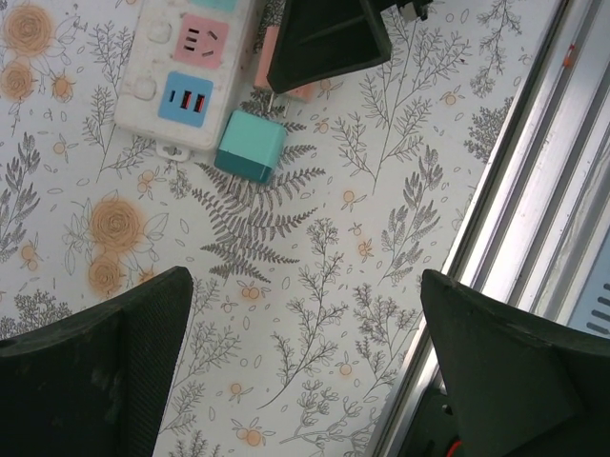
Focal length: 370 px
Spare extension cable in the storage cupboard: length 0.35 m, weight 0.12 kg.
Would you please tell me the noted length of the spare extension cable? The spare extension cable is noted as 0.35 m long.
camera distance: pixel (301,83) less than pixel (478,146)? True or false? true
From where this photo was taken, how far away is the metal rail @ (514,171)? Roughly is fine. 284 millimetres
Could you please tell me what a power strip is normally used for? It is used to supply electricity to several plugged-in devices from one wall outlet.
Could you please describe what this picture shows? A view from above shows dark gripper parts over a pale surface printed with plants and orange flowers, with a white power strip, a teal block and metal rails along the right side.
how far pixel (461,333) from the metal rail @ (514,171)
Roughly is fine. 223 millimetres
